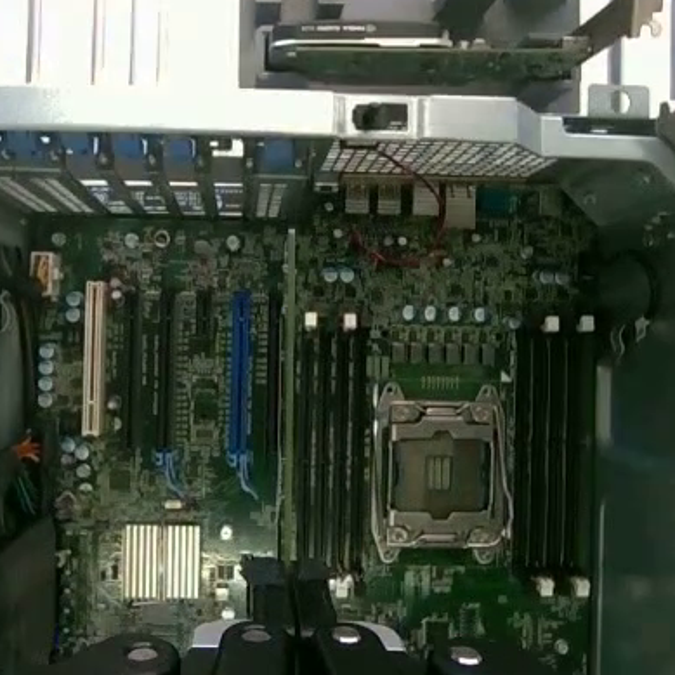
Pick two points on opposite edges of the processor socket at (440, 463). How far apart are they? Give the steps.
Actual size ≈ 8.3 cm
Endpoints: (438, 401), (443, 547)
Size in the image = √((443 − 438)² + (547 − 401)²) = 146 px
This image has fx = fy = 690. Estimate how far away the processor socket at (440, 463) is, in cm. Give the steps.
Depth = focal length × actual size ÷ size in the image = 690 × 8.3 ÷ 146 = 39.2 cm
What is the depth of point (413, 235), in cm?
39.5
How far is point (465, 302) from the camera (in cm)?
39.6
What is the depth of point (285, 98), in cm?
24.5
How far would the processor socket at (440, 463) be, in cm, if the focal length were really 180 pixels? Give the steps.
Depth = focal length × actual size ÷ size in the image = 180 × 8.3 ÷ 146 = 10.2 cm
